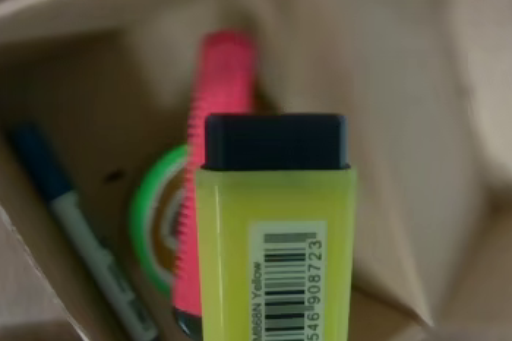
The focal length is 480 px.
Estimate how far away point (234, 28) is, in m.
0.269
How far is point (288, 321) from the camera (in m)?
0.078
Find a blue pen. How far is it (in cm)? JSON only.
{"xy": [28, 142], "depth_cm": 23.1}
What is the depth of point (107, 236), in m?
0.262
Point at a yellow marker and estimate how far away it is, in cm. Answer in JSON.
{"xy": [275, 177], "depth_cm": 7.2}
